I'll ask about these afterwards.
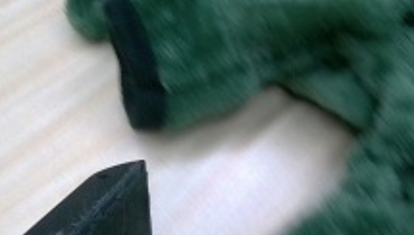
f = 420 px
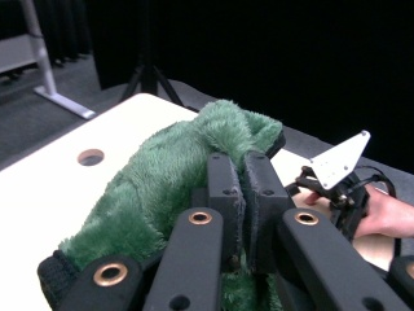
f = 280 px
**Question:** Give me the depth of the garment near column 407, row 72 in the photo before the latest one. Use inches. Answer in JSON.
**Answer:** {"result_in": 5.9}

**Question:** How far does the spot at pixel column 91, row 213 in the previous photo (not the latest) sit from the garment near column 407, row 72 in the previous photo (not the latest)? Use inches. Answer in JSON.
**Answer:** {"result_in": 5.0}

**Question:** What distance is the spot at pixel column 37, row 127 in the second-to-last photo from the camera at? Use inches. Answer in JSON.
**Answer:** {"result_in": 7.5}

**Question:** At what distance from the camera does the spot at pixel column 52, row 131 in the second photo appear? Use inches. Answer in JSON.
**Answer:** {"result_in": 63.5}

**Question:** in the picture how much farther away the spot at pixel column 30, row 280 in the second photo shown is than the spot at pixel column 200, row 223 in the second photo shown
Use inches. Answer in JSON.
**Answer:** {"result_in": 10.7}

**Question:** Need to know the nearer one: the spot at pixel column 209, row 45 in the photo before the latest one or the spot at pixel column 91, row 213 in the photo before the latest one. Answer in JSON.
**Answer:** {"result": "spot at pixel column 91, row 213 in the photo before the latest one"}

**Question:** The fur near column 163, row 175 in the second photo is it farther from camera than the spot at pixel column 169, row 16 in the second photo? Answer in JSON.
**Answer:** {"result": false}

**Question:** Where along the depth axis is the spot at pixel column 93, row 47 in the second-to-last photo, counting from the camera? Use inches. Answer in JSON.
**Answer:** {"result_in": 8.4}

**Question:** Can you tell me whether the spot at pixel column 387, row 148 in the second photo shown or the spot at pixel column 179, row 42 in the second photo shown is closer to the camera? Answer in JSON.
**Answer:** {"result": "spot at pixel column 387, row 148 in the second photo shown"}

